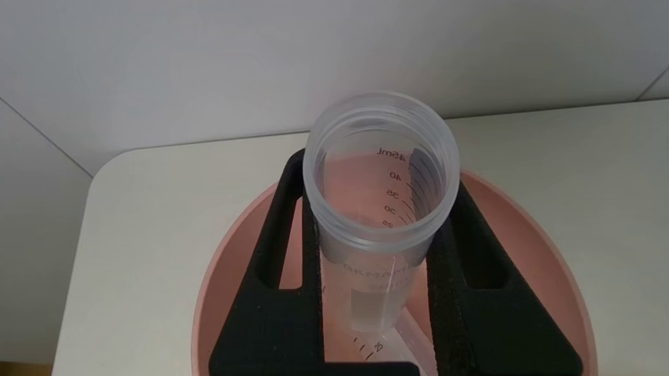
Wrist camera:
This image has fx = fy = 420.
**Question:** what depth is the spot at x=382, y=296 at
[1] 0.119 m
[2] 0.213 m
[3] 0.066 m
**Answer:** [1]

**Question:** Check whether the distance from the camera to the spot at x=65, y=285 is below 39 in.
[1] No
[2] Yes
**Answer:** [2]

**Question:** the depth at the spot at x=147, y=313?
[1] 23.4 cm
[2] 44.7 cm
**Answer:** [1]

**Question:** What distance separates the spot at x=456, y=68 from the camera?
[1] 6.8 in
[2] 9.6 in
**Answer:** [2]

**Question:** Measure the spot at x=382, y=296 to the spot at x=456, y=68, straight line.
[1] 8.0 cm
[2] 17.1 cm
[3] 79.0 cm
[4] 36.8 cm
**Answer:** [2]

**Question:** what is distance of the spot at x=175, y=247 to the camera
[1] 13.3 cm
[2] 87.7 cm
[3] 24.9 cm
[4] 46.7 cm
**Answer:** [3]

